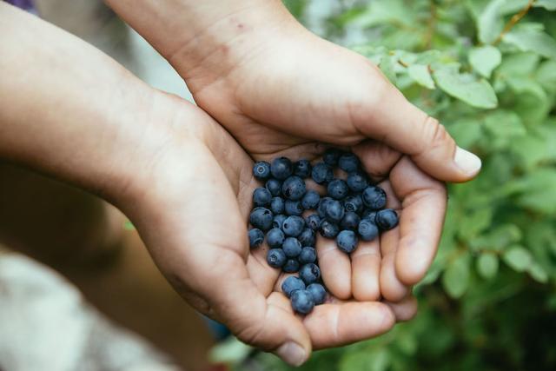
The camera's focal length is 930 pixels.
Measured across, the pile of blueberry comes to 58 millimeters.
The actual length of the green leaf at (466, 89) is close to 29 millimeters.
